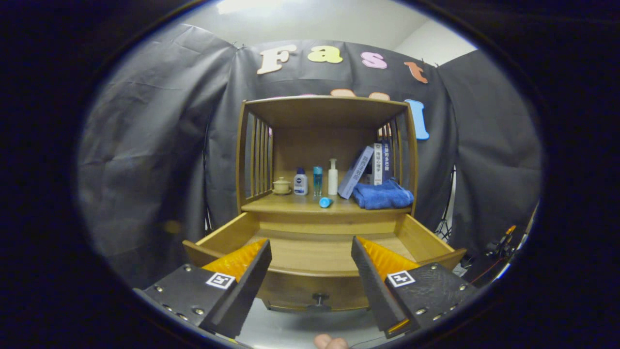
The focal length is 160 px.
Can you tell how far the cabinet at (325, 160) is from the camera (centimetres)?
=> 77.9 cm.
Determine whether the small bottle at (300, 182) is positioned farther from the camera than the small blue cylinder at (325, 201).
=> Yes.
Which is nearer in depth, the pump bottle at (333, 177) or the folded blue towel at (382, 195)?
=> The folded blue towel.
Checking: how far is the lidded cup at (282, 186) from my camera right now (centimetres)?
=> 69.3 cm.
